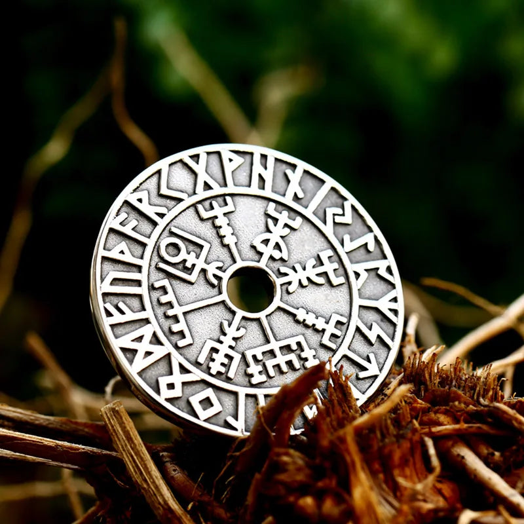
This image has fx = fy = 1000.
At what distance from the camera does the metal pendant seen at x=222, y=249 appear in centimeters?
12.7 cm
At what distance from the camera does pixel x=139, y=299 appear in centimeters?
12.2 cm
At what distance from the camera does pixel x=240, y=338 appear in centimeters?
12.4 cm
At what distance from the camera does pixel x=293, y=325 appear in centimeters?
12.7 cm
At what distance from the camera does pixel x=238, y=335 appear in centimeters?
12.3 cm
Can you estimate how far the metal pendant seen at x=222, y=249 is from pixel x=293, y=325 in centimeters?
1.3 cm
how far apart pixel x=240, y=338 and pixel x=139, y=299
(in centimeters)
1.3 cm
